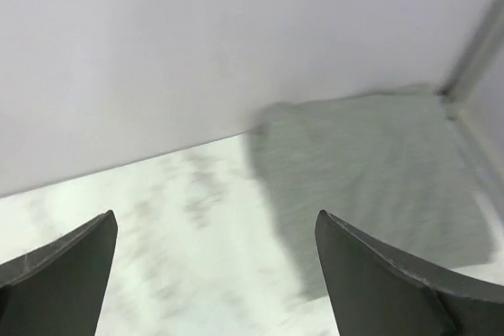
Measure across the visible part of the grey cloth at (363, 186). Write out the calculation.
Actual size ~ 26.4 cm
Endpoints: (272, 206), (463, 166)
Size in pixels = sqrt((463 - 272)**2 + (206 - 166)**2) = 195 px
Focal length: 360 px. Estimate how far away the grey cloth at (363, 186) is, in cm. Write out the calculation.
Depth = focal length * actual size / size in pixels = 360 * 26.4 / 195 = 48.7 cm
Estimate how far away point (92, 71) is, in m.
0.398
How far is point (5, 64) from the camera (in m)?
0.368
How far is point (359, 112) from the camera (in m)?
0.542
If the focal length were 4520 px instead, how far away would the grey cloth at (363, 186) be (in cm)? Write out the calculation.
Depth = focal length * actual size / size in pixels = 4520 * 26.4 / 195 = 611.9 cm
